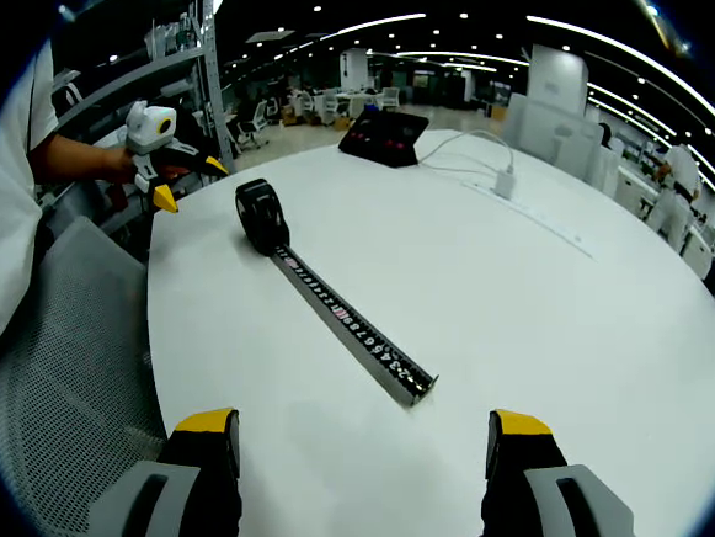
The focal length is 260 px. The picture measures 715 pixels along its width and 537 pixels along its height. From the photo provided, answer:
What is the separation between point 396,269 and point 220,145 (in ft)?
3.539

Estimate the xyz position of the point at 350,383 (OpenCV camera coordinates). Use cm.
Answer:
(-0.6, 8.8, 18.5)

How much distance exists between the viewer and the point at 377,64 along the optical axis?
4.269 m

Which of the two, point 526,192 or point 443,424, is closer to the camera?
point 443,424

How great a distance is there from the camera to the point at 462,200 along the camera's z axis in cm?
39.5

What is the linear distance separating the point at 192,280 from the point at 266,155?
10.558 feet

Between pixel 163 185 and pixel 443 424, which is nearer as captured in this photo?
pixel 443 424

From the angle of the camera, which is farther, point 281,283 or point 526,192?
point 526,192

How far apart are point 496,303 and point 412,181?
28.9 centimetres

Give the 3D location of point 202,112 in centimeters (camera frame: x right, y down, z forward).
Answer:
(-76.5, -78.0, 95.2)

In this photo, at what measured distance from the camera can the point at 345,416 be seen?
16.5 centimetres

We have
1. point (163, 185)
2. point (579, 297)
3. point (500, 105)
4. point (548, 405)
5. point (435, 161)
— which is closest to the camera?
point (548, 405)

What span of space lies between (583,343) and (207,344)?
381 millimetres

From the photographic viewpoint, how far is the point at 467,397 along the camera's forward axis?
0.555ft

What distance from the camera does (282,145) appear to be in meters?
3.264

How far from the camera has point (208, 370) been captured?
19.3cm

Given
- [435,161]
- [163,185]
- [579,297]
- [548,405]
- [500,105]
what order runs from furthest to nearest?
[500,105], [435,161], [163,185], [579,297], [548,405]

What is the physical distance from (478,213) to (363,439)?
0.344 metres

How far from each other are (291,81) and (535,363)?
615.1 centimetres

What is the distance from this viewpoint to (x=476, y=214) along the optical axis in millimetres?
359

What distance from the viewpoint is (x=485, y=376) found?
0.592 feet

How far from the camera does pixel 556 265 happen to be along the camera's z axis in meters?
0.275

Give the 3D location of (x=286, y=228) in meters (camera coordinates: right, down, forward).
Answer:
(-0.088, -0.050, 0.312)
